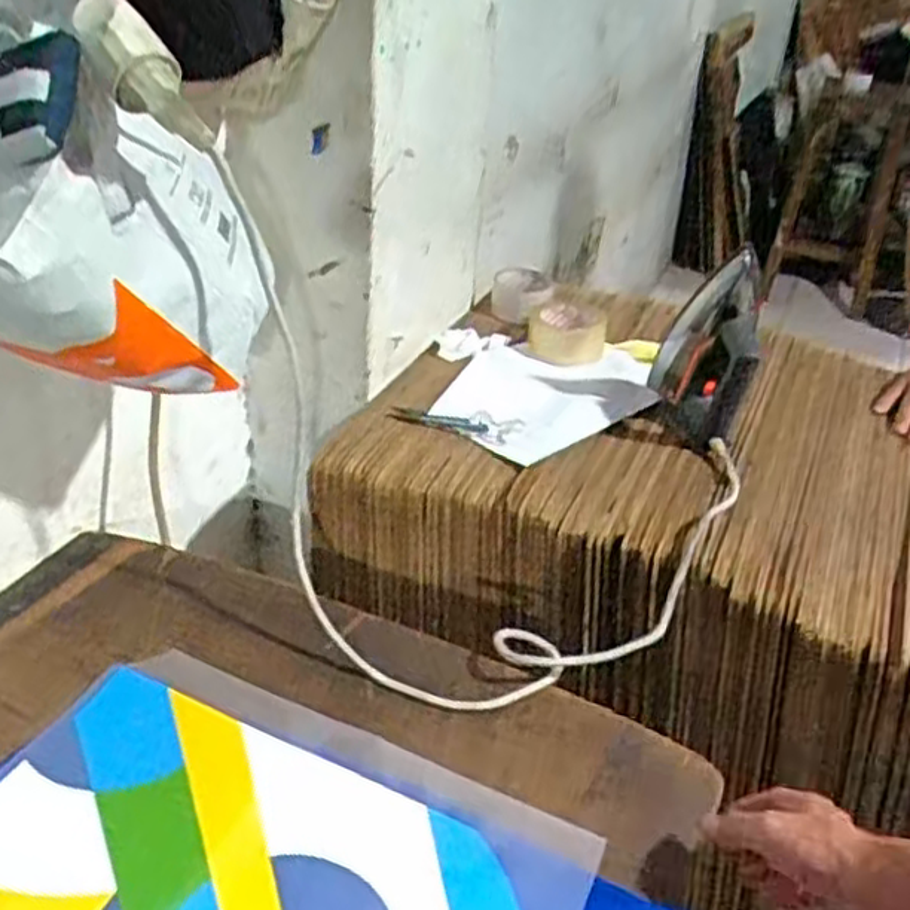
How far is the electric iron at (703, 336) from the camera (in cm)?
103.0
